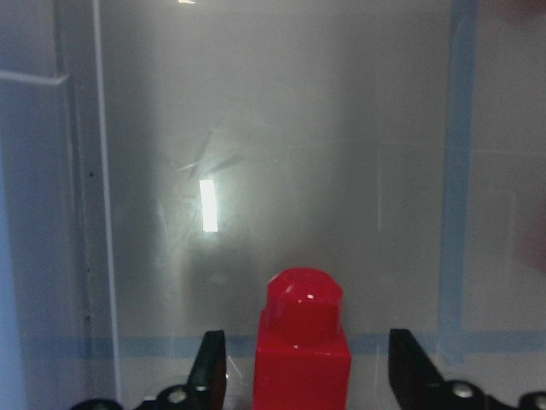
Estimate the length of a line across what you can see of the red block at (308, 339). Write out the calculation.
Actual span: about 3.0 cm
Edge pixels: (258, 339), (345, 339)
Span in the image = 345 - 258 = 87 px
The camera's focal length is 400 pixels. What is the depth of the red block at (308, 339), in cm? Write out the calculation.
Distance from the camera = focal length * actual span / span in the image = 400 * 3.0 / 87 = 13.8 cm
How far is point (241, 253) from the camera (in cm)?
16.2
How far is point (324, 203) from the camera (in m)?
0.158
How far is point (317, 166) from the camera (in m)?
0.155
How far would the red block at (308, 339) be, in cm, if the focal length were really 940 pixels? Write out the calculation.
Distance from the camera = focal length * actual span / span in the image = 940 * 3.0 / 87 = 32.4 cm
